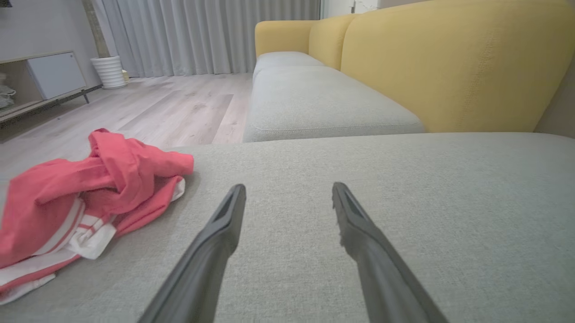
Do you have the wooden floor in sight? Write 1 for yes and 0 for no. Answer: 1
Find the depth of the spot at (x=126, y=14). Report lengths in metres. Answer: 3.03
